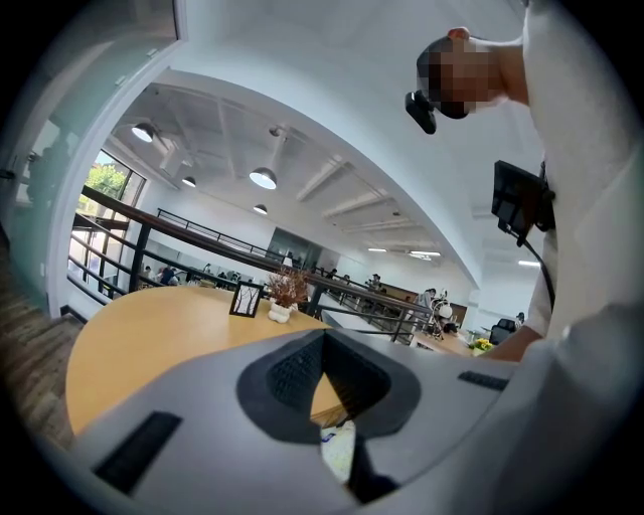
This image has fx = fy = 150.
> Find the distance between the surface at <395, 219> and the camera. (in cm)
Its depth is about 440.8 cm.
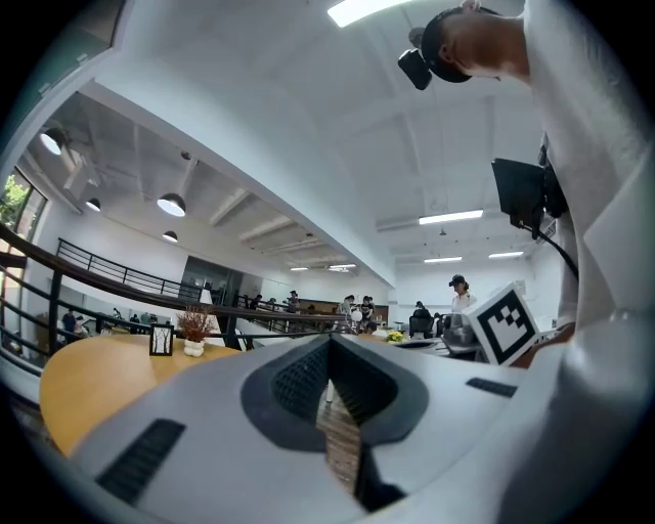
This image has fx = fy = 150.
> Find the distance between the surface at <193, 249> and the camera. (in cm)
Its depth is about 421.4 cm.
